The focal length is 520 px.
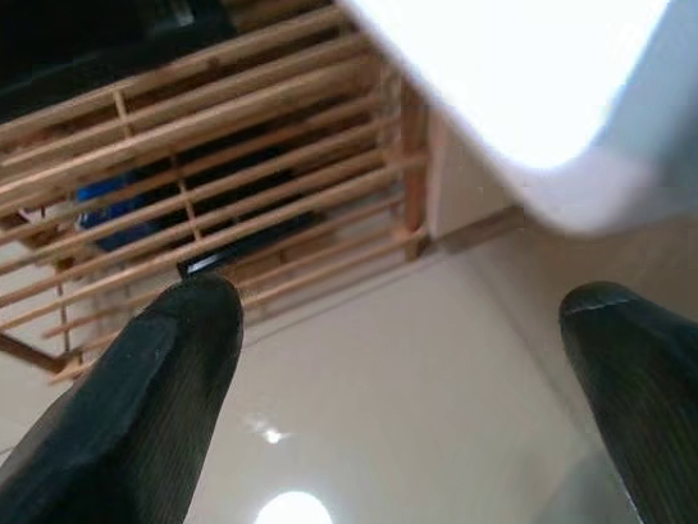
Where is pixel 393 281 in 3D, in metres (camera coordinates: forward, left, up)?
(0.845, -0.072, -0.031)

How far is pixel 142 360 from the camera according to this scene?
6.7 cm

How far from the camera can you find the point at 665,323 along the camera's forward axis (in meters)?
0.075

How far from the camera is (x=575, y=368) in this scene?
0.344 ft

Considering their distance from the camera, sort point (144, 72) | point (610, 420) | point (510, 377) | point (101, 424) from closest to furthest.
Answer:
point (101, 424), point (610, 420), point (144, 72), point (510, 377)

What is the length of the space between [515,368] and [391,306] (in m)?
0.215

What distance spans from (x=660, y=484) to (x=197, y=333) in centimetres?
6.8

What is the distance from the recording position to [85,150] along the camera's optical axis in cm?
45.6

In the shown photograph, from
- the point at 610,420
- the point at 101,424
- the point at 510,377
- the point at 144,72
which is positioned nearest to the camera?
the point at 101,424

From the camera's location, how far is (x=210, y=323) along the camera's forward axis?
3.21 inches

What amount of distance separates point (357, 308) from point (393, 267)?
0.089 meters

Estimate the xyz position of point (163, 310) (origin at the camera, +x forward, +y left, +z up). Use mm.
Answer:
(78, 27, -7)

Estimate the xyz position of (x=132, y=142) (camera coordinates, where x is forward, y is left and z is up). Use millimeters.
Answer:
(438, 181, 100)

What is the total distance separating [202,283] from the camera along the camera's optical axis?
0.091m

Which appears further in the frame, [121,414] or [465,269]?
[465,269]

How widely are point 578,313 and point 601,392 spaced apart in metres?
0.014

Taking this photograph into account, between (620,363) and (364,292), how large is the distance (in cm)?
76.2

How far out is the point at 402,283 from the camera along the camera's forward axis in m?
0.844

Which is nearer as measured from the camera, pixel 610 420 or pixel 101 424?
pixel 101 424

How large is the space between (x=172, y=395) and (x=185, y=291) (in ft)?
0.070

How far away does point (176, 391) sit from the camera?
2.76 inches

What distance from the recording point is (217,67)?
1.522ft

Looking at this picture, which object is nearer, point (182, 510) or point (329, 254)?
point (182, 510)
